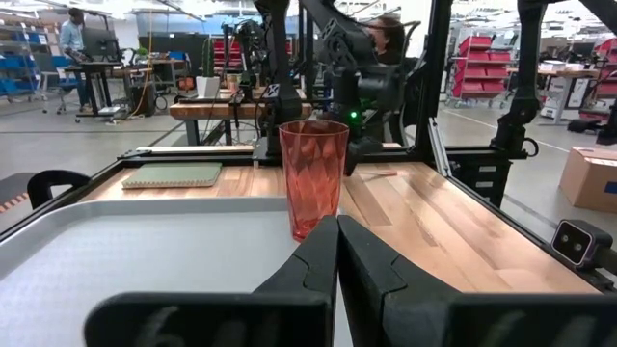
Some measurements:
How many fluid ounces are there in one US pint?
16 US fluid ounces

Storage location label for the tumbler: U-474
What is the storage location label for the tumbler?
U-474

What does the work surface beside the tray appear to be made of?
It appears to be made of wood.

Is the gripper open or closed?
The gripper appears to be closed.

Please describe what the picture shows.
A black gripper extends over a wooden work surface holding a pale tray, a translucent red tumbler and a green notebook, with robotic arms and a large workshop in the background.

In this image, is the cup at (313, 173) over 50 centimeters away from the camera?
nope

